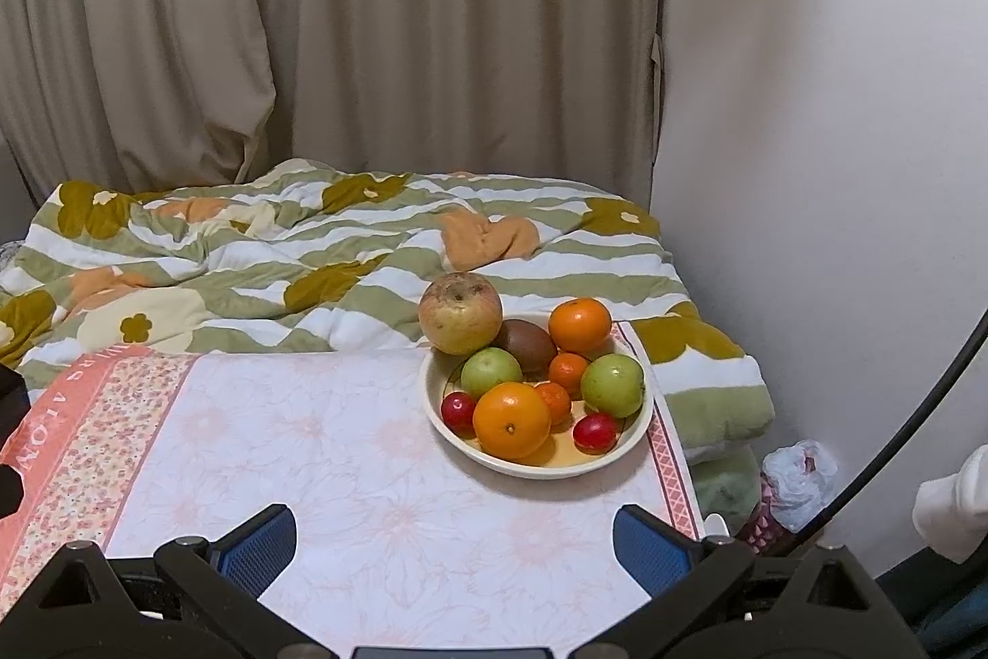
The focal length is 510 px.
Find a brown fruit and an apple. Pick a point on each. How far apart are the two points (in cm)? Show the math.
Brown fruit: pixel (524, 340), depth ≈ 45.1 cm
Apple: pixel (460, 313), depth ≈ 41.1 cm
Gap across the image ≈ 6.1 cm
Depth gap = 45.1 − 41.1 = 4.0 cm
Total distance = √(gap across the image² + depth gap²) = √(6.1² + 4.0²) = 7.3 cm
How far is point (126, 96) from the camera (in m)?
1.098
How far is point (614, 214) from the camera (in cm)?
113.5
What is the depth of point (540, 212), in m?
1.085
